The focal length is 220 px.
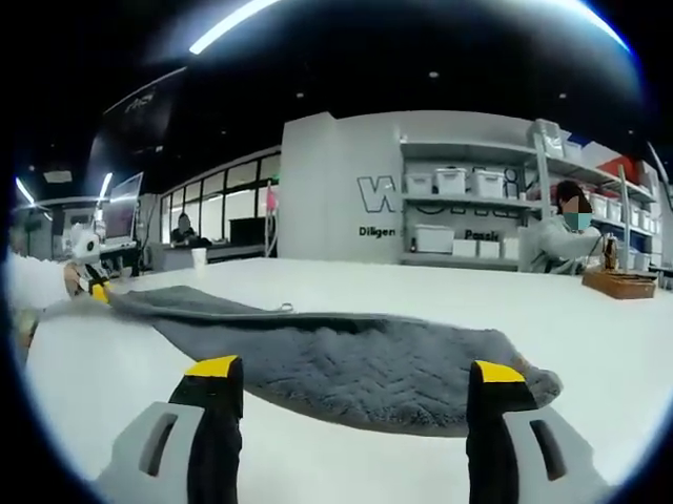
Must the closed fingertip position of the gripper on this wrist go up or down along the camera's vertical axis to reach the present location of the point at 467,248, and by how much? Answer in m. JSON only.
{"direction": "up", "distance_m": 0.195}

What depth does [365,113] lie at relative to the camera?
2560 millimetres

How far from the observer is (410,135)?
242.4 cm

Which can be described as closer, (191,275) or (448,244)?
(191,275)

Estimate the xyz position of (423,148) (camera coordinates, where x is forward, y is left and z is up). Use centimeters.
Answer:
(198.6, -76.3, 117.0)

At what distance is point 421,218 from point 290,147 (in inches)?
80.52

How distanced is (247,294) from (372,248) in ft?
7.75

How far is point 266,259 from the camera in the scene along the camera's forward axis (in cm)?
115.3

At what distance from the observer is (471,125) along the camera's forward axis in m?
2.13

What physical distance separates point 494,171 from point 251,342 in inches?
115.05

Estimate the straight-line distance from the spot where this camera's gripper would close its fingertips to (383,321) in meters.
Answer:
0.14

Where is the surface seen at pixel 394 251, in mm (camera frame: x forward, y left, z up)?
(2668, -558, 133)

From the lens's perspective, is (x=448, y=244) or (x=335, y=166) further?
(x=335, y=166)

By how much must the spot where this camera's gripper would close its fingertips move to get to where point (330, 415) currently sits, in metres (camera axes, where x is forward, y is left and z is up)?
(0.010, 0.025, -0.058)

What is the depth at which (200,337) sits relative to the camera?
0.768 ft

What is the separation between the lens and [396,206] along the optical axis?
8.507 ft

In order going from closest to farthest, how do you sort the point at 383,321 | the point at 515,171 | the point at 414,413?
the point at 414,413 → the point at 383,321 → the point at 515,171

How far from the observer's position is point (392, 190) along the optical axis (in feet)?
8.49

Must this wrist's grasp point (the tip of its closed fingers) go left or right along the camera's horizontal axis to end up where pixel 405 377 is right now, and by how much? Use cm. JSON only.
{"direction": "right", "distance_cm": 4.1}

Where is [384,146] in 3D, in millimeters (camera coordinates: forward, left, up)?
(2550, -453, 1482)

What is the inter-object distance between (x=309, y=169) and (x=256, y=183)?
1.71 metres

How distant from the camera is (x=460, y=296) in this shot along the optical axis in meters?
0.47

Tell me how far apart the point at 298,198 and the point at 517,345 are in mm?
2970

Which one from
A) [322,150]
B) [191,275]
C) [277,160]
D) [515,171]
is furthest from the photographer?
[277,160]

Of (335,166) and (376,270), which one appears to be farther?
(335,166)

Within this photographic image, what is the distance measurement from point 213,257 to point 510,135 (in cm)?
395.5

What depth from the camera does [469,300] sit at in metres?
0.43
